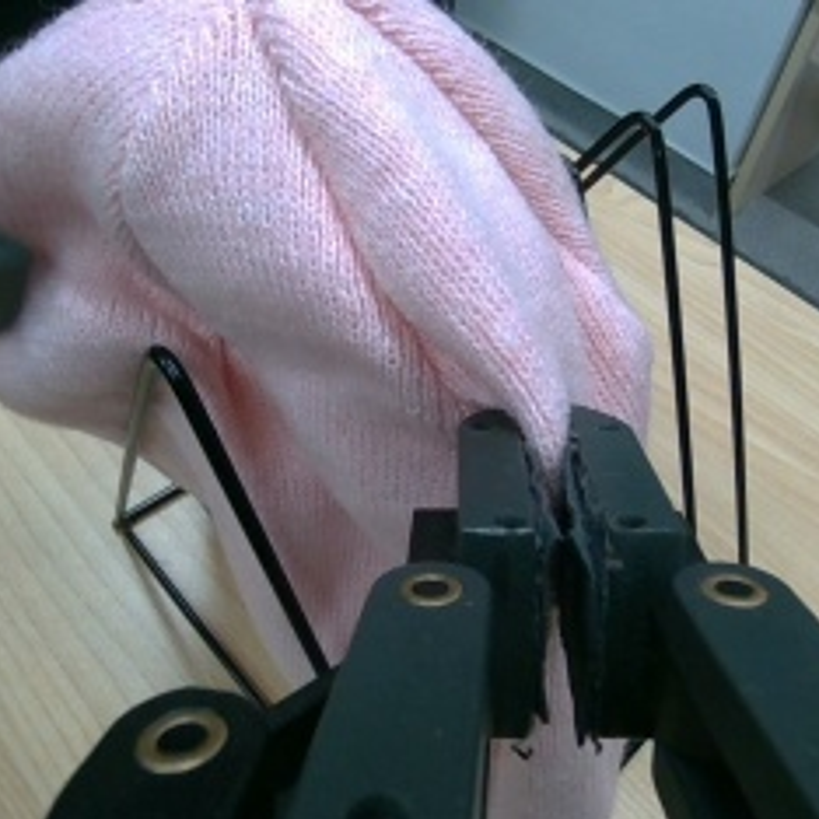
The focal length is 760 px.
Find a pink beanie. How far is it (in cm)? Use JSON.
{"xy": [267, 166], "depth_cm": 9.6}
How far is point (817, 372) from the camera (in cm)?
39.3
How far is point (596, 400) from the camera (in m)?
0.140
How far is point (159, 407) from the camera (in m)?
0.149
